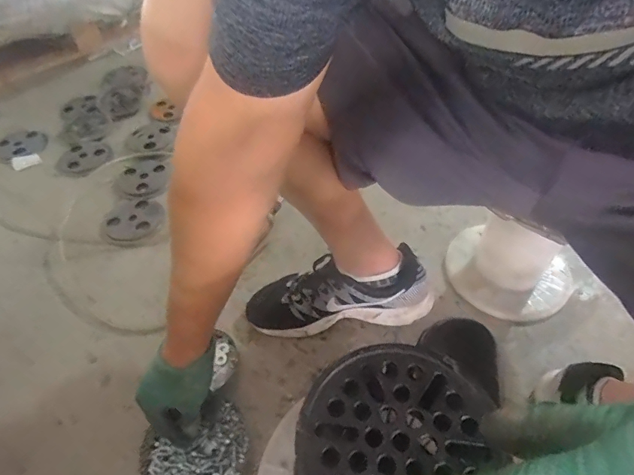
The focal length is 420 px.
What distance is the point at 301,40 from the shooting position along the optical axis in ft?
0.888

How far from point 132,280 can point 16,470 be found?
291 mm

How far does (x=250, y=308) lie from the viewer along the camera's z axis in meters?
0.673

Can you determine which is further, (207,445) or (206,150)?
(207,445)

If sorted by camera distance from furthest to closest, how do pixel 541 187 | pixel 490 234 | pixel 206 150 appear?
pixel 490 234
pixel 541 187
pixel 206 150

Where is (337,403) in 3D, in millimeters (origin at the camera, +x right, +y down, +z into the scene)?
(14, 116, 296)

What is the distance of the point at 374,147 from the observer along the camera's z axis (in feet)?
1.470

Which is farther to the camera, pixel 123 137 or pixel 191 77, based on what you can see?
pixel 123 137

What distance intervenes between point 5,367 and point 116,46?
1.078 metres

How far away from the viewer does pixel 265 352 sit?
0.658 meters

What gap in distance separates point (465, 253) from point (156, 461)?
572 millimetres

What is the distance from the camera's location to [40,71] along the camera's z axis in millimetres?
1250

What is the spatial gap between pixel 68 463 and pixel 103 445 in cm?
4.4

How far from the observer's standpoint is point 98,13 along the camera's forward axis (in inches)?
46.84

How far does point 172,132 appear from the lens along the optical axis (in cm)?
99.3

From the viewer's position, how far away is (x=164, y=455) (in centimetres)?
55.1

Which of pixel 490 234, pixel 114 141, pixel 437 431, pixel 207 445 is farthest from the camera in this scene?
pixel 114 141

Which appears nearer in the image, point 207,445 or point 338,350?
point 207,445

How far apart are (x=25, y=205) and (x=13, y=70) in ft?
1.902

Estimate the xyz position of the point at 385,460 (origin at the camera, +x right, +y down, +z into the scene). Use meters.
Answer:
(0.044, 0.143, 0.271)

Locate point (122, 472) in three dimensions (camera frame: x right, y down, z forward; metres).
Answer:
(-0.253, 0.305, 0.549)

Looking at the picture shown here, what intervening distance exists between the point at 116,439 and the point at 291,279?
0.333 m

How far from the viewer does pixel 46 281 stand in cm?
76.9
